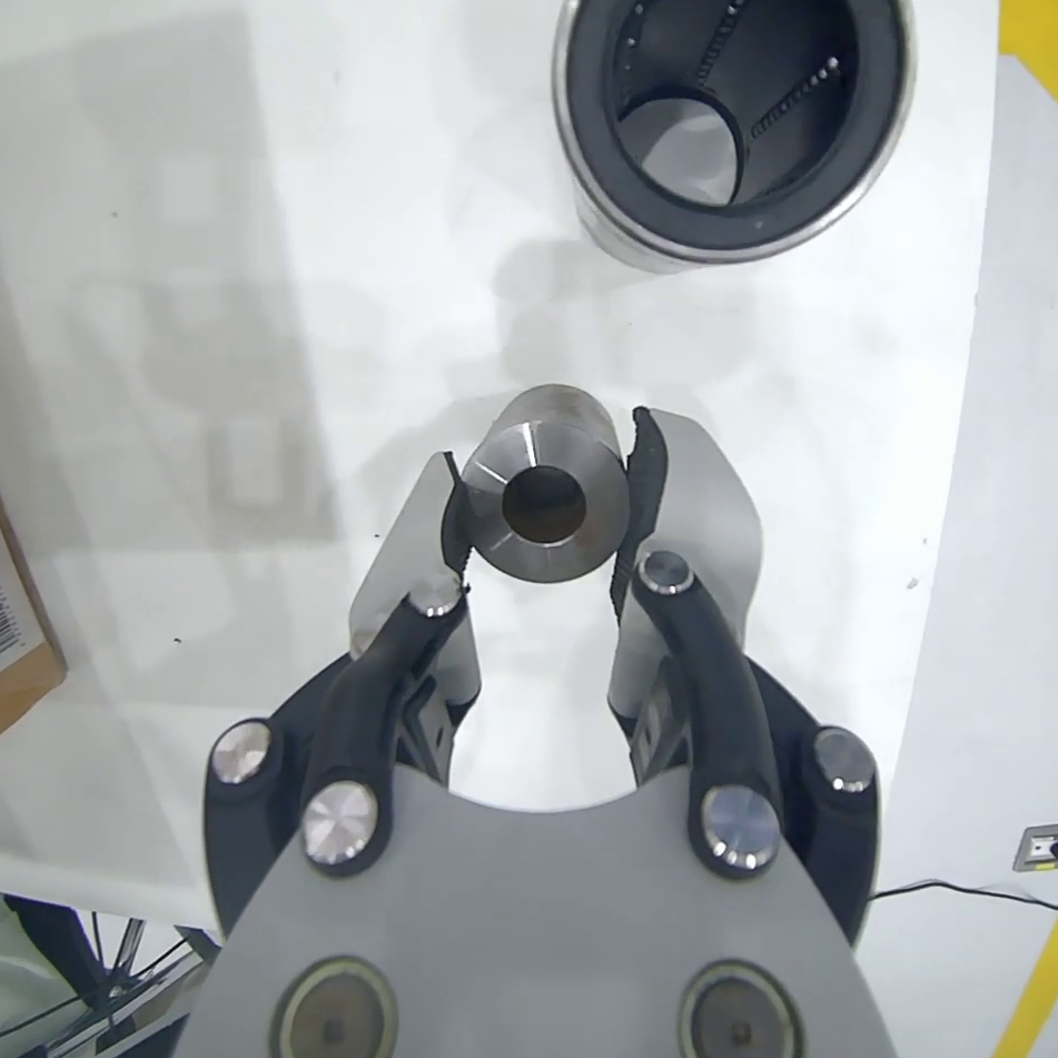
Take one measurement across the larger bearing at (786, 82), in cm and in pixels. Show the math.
True span: about 5.0 cm
Edge pixels: (552, 82), (913, 82)
Span in pixels = 913 - 552 = 361 px
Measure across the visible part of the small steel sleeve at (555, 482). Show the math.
True span: about 3.3 cm
Edge pixels: (464, 487), (626, 479)
Span in pixels = sqrt((626 - 464)^2 + (487 - 479)^2) = 162 px
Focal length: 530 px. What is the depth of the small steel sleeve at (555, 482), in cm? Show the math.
Depth = focal length * true span / span in pixels = 530 * 3.3 / 162 = 10.8 cm
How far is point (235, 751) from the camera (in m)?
0.070
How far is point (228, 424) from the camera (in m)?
0.171
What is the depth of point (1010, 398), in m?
0.710
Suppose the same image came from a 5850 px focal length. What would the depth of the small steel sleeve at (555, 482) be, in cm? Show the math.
Depth = focal length * true span / span in pixels = 5850 * 3.3 / 162 = 119.2 cm
